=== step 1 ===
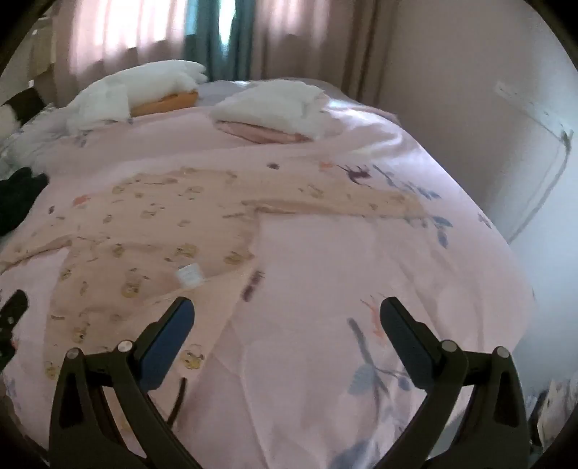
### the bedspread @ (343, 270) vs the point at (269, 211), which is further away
point at (269, 211)

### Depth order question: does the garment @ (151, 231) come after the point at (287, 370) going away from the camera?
Yes

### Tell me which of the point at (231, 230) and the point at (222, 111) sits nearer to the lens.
point at (231, 230)

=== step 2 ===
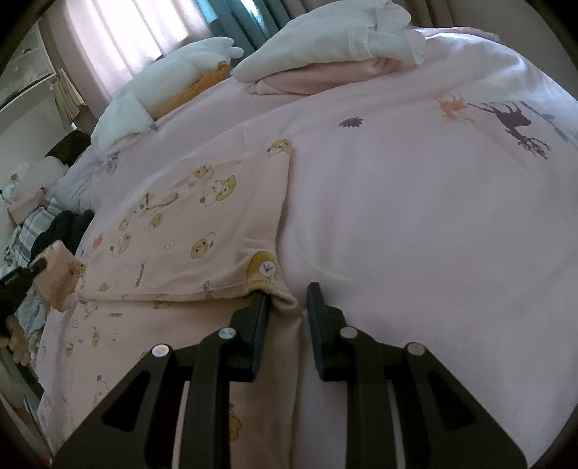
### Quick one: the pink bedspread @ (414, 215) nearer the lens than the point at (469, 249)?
No

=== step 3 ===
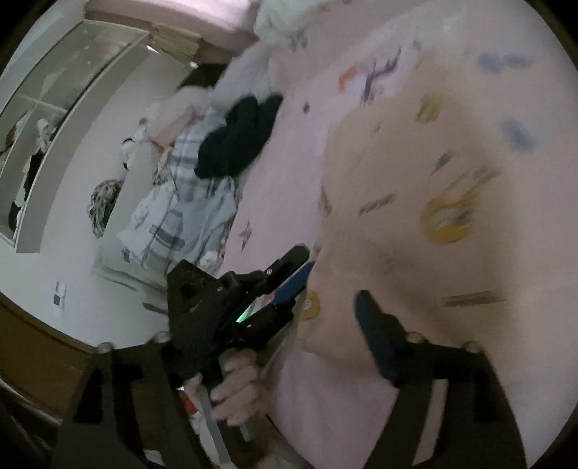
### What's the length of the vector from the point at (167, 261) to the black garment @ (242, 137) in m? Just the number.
0.492

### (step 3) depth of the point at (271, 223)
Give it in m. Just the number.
0.347

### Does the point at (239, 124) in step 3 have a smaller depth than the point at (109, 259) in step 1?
No

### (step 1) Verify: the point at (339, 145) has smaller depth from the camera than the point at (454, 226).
No

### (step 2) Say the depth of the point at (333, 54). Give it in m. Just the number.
0.197

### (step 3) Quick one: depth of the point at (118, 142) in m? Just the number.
0.991

